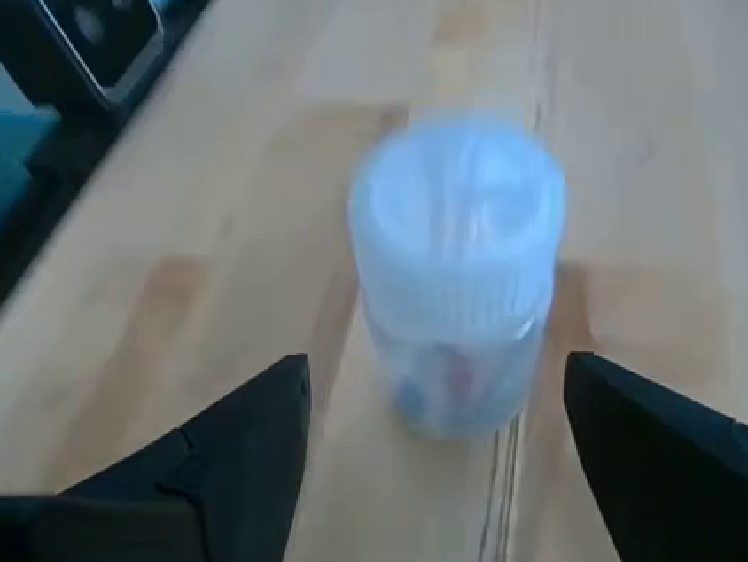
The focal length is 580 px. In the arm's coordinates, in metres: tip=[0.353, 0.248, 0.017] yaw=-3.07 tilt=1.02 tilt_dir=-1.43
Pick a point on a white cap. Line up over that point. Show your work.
White cap: at (458, 197)
Going straight down, the gripper lands at: (448, 375)
Offset right in the image ≈ 0.003 m
Offset up in the image ≈ 0.008 m
Image right, in the arm's axes = (cos(yaw), sin(yaw)) = (cos(-3.07), sin(-3.07)) = (-0.997, -0.072)
Image up, in the arm's axes = (-sin(yaw), cos(yaw)) = (0.072, -0.997)
Move = offset right × image right + offset up × image up = 0.003 × (-0.997, -0.072) + 0.008 × (0.072, -0.997) = (-0.002, -0.008) m
New position = tip + move = (0.353, 0.248) + (-0.002, -0.008) = (0.351, 0.240) m
Length of the move = √((-0.002)² + (-0.008)²) = 0.008 m
Already lined up (within 0.02 m)? 0.008 < 0.02, so yes
